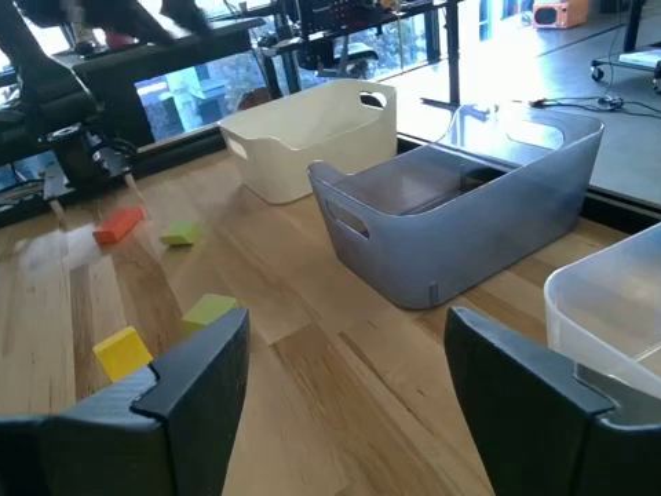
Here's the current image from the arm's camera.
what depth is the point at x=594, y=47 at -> 391.5 centimeters.
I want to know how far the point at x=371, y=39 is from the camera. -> 374.8 centimeters.
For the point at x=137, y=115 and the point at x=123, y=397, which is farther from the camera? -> The point at x=137, y=115.
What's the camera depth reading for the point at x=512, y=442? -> 7.8 centimeters.
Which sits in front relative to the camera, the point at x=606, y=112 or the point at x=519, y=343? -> The point at x=519, y=343.
